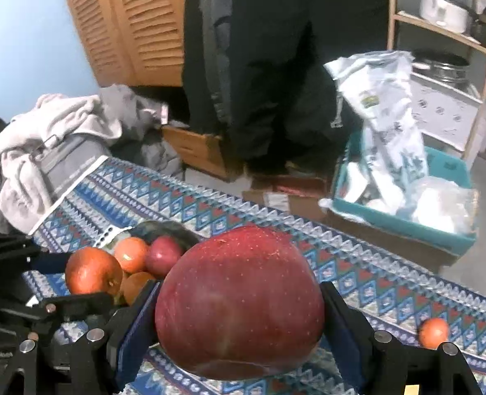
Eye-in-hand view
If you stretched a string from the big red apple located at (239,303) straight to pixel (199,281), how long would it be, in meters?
0.017 meters.
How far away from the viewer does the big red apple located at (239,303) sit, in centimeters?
7.3 centimeters.
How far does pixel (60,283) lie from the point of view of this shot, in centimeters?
41.2 centimeters.
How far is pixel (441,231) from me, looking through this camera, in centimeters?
39.3 centimeters.
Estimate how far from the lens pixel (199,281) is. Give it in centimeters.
8.2 centimeters.
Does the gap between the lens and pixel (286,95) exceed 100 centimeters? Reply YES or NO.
NO.
